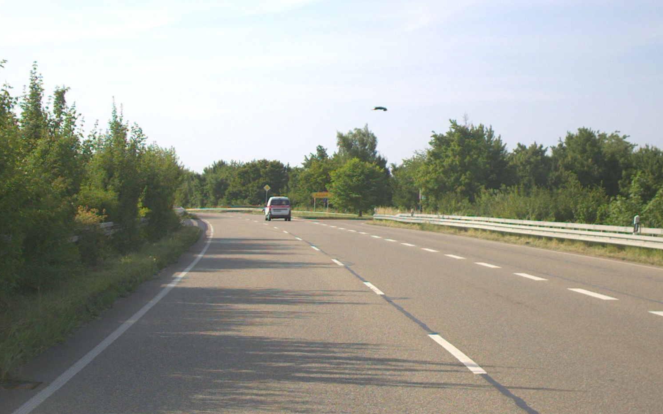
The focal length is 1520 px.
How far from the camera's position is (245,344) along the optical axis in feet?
54.7

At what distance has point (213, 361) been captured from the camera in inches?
583

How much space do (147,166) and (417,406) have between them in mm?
26146

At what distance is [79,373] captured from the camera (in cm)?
1361

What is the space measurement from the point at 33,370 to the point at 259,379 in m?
2.04

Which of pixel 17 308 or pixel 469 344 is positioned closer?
pixel 469 344

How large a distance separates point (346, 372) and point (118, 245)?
17382 millimetres

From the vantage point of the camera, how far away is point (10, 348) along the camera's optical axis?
45.1 ft

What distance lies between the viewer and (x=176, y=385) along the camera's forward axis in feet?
41.8

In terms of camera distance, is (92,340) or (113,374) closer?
(113,374)

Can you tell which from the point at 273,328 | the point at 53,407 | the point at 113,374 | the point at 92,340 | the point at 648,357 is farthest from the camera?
the point at 273,328

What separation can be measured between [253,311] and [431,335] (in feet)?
14.6

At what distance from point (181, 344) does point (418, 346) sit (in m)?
2.58

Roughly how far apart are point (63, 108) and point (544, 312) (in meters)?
8.21

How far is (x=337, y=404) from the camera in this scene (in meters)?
11.6

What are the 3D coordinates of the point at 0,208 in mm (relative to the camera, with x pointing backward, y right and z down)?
(-14854, -3251, 13)

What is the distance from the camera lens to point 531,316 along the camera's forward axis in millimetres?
21382

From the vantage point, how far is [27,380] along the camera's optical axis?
1261 centimetres

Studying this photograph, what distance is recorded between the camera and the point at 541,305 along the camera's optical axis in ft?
77.9

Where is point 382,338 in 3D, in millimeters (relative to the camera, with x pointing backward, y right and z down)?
(-17583, 595, 1513)

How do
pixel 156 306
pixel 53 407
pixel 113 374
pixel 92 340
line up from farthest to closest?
pixel 156 306
pixel 92 340
pixel 113 374
pixel 53 407

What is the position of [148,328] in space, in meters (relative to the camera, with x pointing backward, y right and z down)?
(-18.54, -2.24, 1.48)

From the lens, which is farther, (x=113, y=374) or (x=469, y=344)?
(x=469, y=344)
